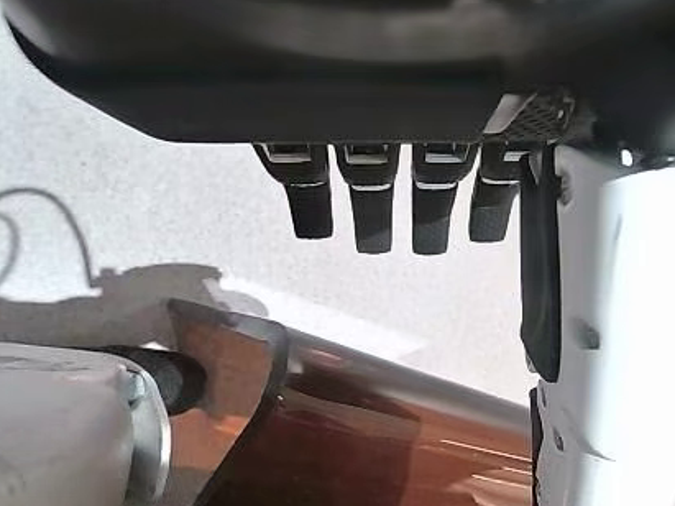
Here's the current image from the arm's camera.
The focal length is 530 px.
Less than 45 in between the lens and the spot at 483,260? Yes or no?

Yes.

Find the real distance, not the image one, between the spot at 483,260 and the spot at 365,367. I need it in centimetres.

57.5 cm.

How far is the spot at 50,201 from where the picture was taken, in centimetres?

52.1 cm.

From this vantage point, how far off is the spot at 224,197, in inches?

23.7 in.

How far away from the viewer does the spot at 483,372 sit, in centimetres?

73.1 cm.

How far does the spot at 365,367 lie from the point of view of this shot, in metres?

0.232 m.

